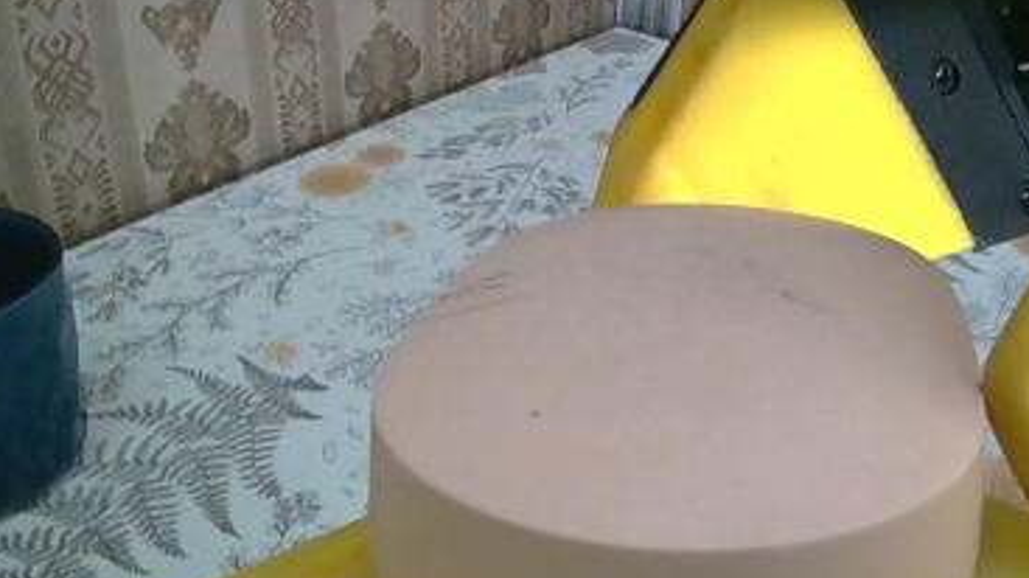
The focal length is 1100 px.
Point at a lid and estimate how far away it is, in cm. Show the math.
Location: (668, 422)
Edges: (373, 432), (975, 457)
Span in pixels = √((975 - 373)² + (457 - 432)²) = 603 px
Real span ≈ 3.4 cm
Depth = focal length · real span / span in pixels = 1100 · 3.4 / 603 = 6.2 cm
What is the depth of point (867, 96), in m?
0.162
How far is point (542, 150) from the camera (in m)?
0.692
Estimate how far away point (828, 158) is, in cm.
15.9
